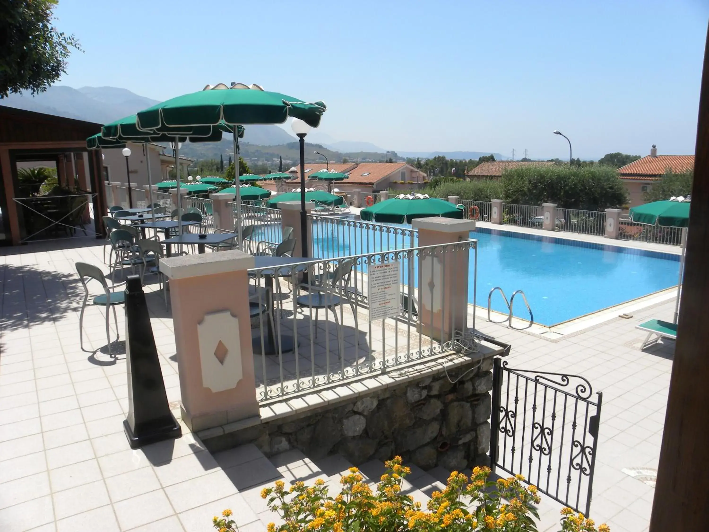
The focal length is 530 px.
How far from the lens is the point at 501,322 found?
10359 mm

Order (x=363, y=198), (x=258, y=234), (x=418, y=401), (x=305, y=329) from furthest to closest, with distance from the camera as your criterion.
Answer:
(x=363, y=198), (x=258, y=234), (x=305, y=329), (x=418, y=401)

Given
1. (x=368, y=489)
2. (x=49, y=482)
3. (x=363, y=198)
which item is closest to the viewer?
(x=368, y=489)

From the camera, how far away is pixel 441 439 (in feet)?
18.5

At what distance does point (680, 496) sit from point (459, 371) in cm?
429

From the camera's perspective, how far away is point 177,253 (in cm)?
1001

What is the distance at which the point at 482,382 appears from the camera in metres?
5.71

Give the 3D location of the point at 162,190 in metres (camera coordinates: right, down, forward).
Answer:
(-8.44, -3.32, 23.09)

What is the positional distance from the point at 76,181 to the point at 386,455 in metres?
16.3

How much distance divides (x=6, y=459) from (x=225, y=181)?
2264cm

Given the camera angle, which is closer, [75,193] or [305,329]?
[305,329]

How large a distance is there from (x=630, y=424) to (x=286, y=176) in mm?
25035

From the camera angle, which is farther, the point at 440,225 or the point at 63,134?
the point at 63,134

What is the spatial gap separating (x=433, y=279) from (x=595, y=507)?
2728 millimetres

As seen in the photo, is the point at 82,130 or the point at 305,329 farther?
the point at 82,130

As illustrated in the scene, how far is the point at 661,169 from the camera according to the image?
138 ft

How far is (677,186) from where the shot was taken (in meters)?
25.6

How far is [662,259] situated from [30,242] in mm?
17932

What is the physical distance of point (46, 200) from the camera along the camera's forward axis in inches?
515

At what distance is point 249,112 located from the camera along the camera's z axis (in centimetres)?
509

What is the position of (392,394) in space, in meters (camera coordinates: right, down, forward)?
(0.37, 1.23, 5.02)

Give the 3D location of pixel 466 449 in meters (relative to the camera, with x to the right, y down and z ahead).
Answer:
(1.25, 2.04, 5.83)

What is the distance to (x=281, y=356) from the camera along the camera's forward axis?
4660 mm
